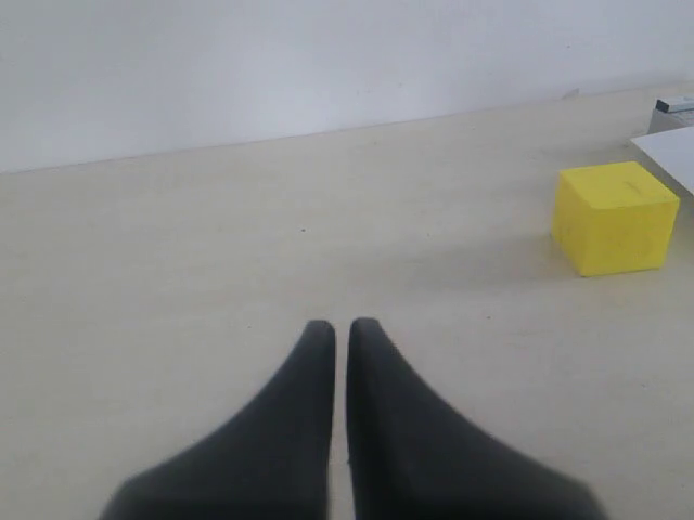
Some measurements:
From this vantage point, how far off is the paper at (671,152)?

Depth: 47.4 centimeters.

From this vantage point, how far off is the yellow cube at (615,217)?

Depth: 37.0 centimeters.

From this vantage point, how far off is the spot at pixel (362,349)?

Depth: 10.0 centimeters.

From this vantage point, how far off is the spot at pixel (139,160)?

Depth: 64.5 centimeters.

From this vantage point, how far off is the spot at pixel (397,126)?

Depth: 66.8 centimeters.

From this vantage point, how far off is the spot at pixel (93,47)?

Depth: 57.3 centimeters.

